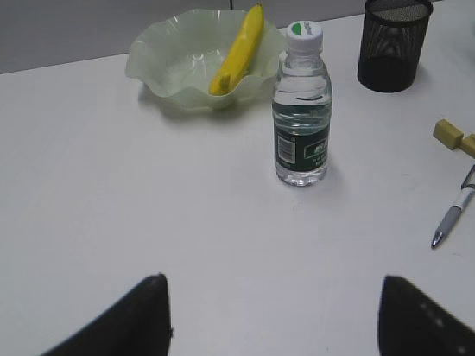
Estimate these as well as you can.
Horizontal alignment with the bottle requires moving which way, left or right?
right
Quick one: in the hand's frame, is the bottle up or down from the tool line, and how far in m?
0.008 metres up
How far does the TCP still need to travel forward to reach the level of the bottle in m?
0.293 metres
